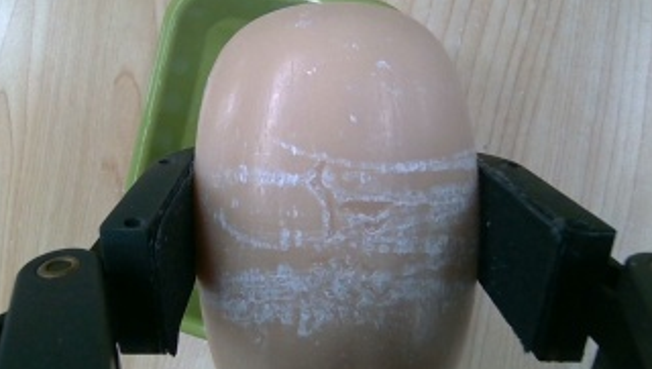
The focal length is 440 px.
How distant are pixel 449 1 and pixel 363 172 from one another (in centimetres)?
13.6

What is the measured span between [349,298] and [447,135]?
0.101 feet

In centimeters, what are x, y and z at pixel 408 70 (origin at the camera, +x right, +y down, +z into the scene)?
(1.3, -1.9, 7.3)

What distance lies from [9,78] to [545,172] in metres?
0.238

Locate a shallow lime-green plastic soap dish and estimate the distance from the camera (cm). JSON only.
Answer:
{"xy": [192, 62], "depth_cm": 16.1}

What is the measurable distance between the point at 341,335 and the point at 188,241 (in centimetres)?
3.1

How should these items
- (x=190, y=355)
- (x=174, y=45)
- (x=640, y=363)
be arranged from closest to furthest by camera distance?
(x=640, y=363) → (x=174, y=45) → (x=190, y=355)

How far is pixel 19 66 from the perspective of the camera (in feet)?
0.635

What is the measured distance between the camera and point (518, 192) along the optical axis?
0.074m

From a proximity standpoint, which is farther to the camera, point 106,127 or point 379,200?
point 106,127

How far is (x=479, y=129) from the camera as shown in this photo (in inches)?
7.02

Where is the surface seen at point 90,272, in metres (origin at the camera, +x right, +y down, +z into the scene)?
(-0.035, 0.013, 0.062)

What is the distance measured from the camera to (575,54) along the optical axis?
174 mm

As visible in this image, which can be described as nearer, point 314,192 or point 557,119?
point 314,192

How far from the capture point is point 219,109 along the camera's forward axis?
0.072 m

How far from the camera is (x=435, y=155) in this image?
0.237 ft

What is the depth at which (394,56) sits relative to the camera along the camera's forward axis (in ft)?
0.239

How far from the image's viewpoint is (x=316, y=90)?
0.223 feet
